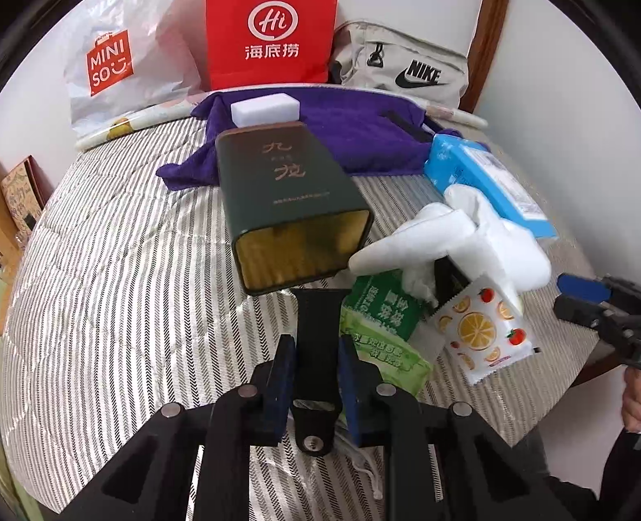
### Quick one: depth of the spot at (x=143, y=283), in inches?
Around 6.1 in.

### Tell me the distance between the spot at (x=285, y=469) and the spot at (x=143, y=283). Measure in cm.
Around 16.1 cm.

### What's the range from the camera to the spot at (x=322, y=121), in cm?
Around 32.5 cm.

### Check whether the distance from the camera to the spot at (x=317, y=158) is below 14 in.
Yep.

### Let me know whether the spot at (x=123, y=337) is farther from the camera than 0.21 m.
Nope.

